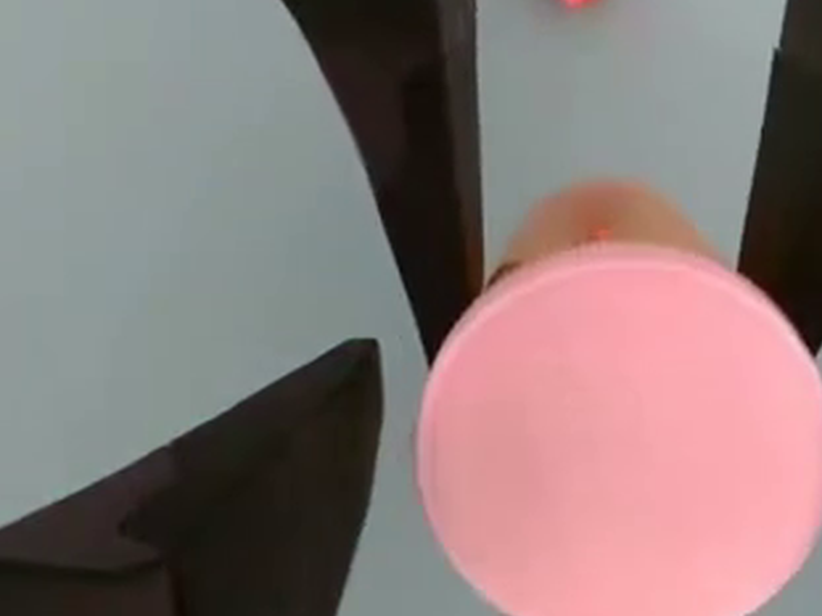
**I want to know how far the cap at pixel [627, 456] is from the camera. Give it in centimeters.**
8.7 centimeters

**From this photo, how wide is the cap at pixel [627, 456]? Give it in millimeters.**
45 millimeters

